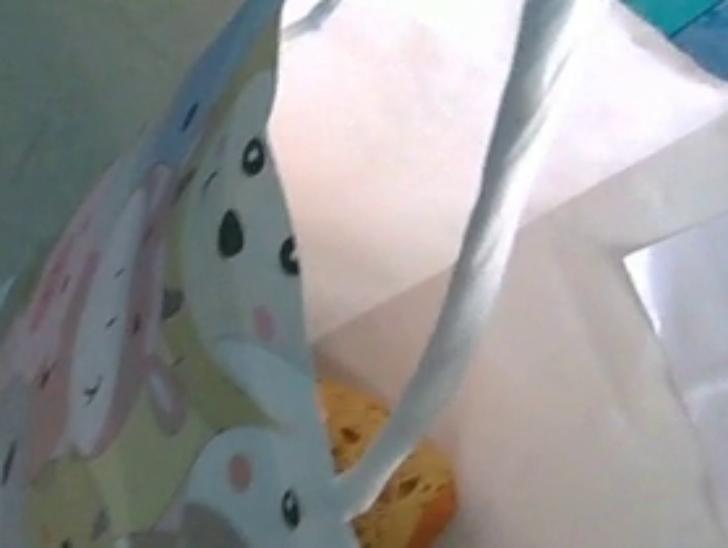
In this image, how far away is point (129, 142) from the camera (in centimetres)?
47.4

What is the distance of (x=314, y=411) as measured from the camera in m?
0.124

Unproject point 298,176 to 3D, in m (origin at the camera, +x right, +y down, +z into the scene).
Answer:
(-0.019, -0.028, 0.287)

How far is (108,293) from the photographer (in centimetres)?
18.1

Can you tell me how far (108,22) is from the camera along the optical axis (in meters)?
0.495

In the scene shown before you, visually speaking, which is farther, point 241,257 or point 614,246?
point 614,246

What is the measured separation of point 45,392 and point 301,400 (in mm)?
91

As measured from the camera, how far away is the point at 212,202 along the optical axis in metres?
0.146

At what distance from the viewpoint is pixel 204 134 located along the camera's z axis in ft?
0.523

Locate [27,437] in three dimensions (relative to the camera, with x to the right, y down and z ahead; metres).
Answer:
(-0.068, 0.033, 0.201)

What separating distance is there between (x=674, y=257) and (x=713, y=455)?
0.170 feet

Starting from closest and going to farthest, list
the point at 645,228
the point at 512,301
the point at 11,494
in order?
the point at 11,494, the point at 645,228, the point at 512,301

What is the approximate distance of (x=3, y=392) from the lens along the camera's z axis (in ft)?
0.774

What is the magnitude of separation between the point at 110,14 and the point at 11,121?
0.312ft

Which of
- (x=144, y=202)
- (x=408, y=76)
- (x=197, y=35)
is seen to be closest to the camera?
(x=144, y=202)

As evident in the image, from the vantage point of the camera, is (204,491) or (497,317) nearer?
(204,491)

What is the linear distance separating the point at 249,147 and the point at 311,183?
14.8cm

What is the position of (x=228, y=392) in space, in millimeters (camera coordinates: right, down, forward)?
(-19, 16, 138)

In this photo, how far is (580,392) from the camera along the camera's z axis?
289 millimetres

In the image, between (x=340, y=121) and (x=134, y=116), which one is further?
(x=134, y=116)

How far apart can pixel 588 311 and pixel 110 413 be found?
0.538 ft

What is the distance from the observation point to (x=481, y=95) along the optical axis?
25.5 cm

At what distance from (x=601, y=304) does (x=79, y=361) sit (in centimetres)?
15.8
